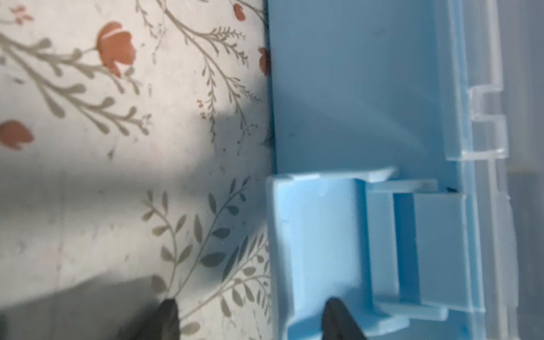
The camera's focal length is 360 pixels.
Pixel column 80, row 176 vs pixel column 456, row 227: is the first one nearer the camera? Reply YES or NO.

YES

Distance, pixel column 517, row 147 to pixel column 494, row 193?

~0.6 in

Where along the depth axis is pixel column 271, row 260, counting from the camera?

~4.2 in

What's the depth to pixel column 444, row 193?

~4.7 in

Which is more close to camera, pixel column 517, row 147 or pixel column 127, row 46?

pixel column 127, row 46

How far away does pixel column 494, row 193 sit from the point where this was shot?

~4.6 in

